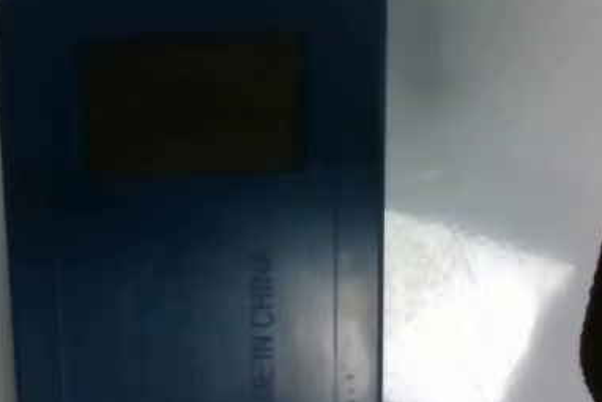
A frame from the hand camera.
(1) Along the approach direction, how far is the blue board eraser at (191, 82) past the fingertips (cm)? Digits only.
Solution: 2.3
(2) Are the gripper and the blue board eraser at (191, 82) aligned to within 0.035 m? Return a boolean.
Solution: True
